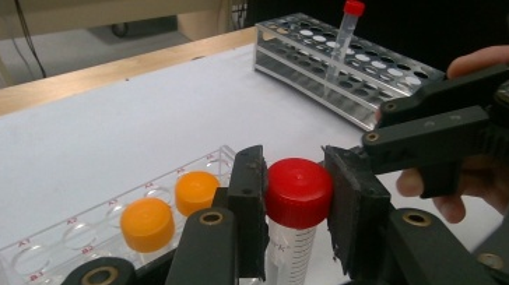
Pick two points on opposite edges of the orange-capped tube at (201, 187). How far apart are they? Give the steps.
Physical size: about 2.0 cm
Endpoints: (175, 199), (217, 181)
Apparent size = sqrt((217 - 175)^2 + (199 - 181)^2) = 46 px
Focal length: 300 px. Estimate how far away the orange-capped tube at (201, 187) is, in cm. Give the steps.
Distance from the camera = focal length * physical size / apparent size = 300 * 2.0 / 46 = 13.0 cm
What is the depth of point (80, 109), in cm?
36.5
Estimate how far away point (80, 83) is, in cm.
44.3
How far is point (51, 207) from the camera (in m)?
0.262
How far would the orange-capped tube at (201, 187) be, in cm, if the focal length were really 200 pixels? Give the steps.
Distance from the camera = focal length * physical size / apparent size = 200 * 2.0 / 46 = 8.7 cm
